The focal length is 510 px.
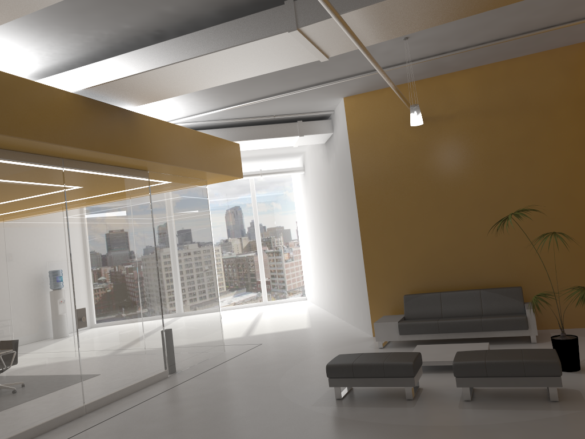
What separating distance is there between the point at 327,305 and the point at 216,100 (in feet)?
22.4

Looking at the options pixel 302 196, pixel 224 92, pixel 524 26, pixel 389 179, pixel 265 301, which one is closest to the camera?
pixel 524 26

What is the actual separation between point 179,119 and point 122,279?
3657mm

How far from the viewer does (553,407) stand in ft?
15.7

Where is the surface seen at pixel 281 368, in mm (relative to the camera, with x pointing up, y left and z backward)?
(-2251, 168, -7662)

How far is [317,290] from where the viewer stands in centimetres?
1485

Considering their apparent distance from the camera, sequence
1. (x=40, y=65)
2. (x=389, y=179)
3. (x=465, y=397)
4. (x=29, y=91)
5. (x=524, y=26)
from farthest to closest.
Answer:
1. (x=389, y=179)
2. (x=524, y=26)
3. (x=40, y=65)
4. (x=29, y=91)
5. (x=465, y=397)

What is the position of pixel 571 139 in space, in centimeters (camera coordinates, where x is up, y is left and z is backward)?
(128, -446, -811)

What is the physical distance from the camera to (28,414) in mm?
5681

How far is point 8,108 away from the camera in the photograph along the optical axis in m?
5.37

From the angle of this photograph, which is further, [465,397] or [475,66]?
[475,66]

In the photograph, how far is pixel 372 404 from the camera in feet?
18.0

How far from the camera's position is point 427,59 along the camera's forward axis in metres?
7.90

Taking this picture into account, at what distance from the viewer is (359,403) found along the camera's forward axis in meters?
5.56

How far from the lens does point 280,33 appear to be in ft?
17.4

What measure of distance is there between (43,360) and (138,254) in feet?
7.16

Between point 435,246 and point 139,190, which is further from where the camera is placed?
point 435,246

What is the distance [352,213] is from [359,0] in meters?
5.33

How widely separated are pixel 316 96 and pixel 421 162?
2244mm

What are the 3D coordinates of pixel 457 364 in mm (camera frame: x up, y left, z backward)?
(-1497, -1709, -5235)

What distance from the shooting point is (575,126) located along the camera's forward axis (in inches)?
318

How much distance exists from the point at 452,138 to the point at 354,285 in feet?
11.4

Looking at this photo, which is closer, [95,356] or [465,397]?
[465,397]
